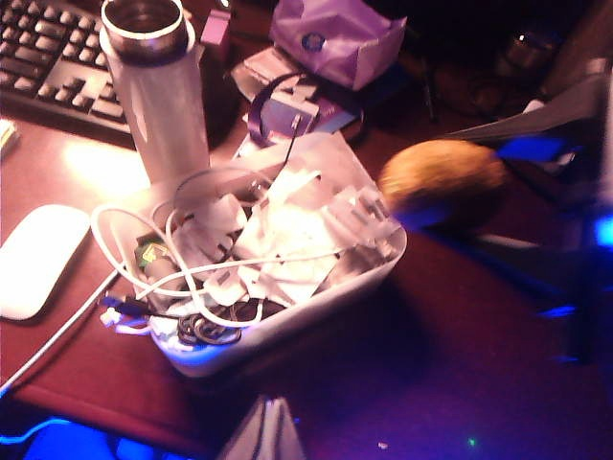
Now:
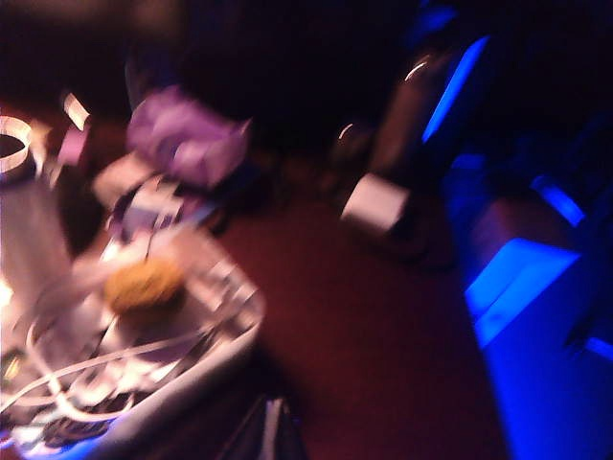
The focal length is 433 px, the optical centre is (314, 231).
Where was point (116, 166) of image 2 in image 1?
[257, 56]
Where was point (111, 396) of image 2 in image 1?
[242, 299]
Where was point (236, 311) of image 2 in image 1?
[376, 238]
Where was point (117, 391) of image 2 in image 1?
[248, 296]
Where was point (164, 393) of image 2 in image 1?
[295, 310]
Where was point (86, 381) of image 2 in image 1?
[219, 281]
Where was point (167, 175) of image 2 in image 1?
[308, 73]
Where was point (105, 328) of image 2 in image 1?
[240, 229]
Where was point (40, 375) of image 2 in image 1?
[177, 268]
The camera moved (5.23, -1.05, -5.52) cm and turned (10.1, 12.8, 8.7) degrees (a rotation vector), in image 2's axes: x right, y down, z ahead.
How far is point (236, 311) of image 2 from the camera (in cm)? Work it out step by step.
Match in image 1: (376, 238)
Lens distortion: small
Corrected for the turn = (376, 238) rotated by (-10.1, -12.8, -8.7) degrees = (285, 313)
Shift in x = 285 − 236 = 49 px
Pixels from centre = 285 − 314 = -29 px
Depth = (focal length × move right − pixels from centre × move ahead) / shift = (433 × 5.23 − (-29) × (-5.52)) / 49 = (2264.59 − 160.08) / 49 = 2104.51 / 49 = 42.9 cm
